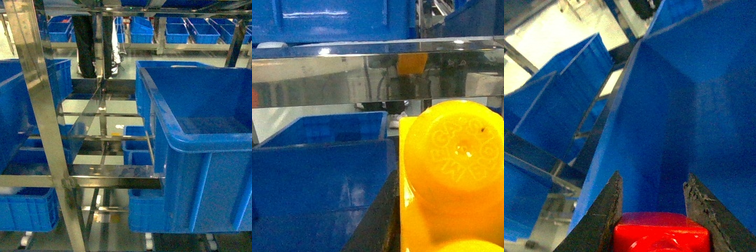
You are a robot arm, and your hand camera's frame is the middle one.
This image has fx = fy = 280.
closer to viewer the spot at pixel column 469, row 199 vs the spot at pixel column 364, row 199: The spot at pixel column 469, row 199
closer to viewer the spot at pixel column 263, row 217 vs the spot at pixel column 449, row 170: The spot at pixel column 449, row 170
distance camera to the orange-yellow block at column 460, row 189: 6.3 cm
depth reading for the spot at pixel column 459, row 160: 6.3 cm
